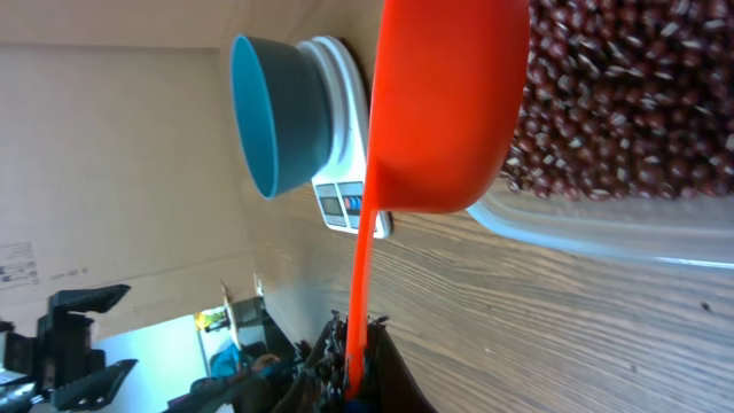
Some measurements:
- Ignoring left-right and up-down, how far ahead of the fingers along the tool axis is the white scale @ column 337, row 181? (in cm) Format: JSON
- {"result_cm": 32.7}
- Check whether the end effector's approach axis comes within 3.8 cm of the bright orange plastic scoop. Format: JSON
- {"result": false}
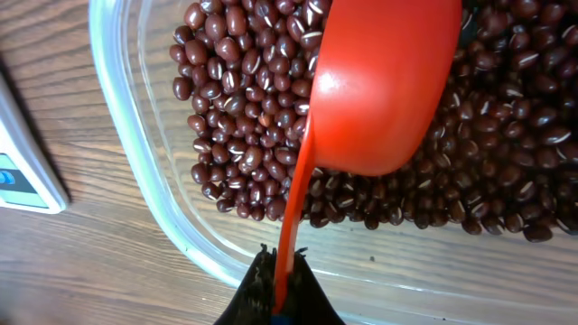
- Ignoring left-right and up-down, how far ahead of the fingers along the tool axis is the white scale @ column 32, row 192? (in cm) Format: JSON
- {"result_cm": 13.2}
